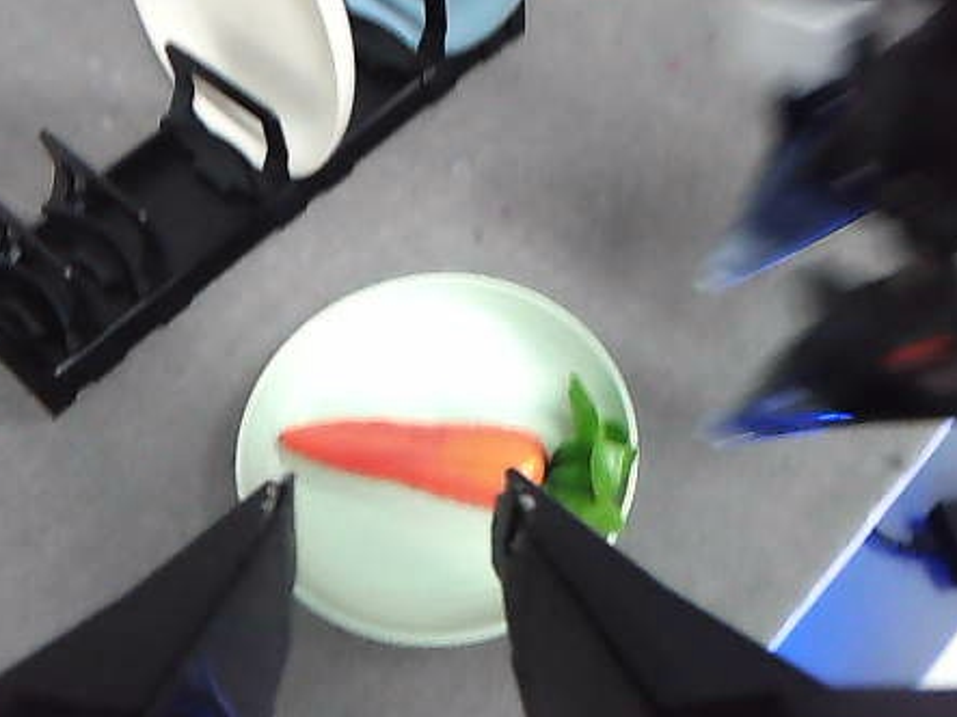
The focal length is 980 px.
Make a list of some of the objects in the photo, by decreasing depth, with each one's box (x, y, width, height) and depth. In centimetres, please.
- white plate: [235, 274, 402, 372]; 48.5 cm
- orange toy carrot: [279, 419, 268, 89]; 48.3 cm

